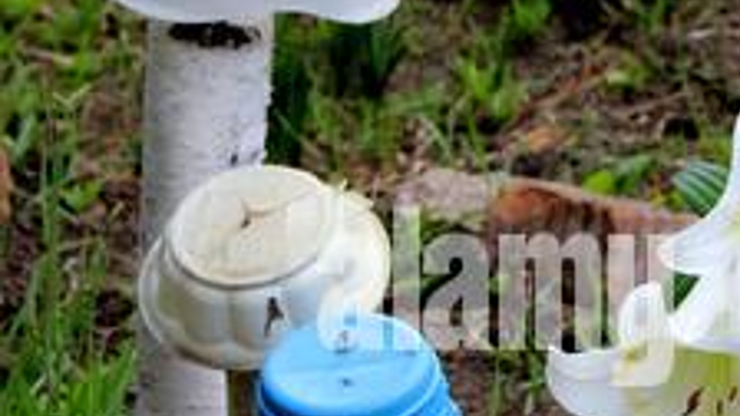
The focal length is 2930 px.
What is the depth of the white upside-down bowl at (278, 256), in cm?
237.9
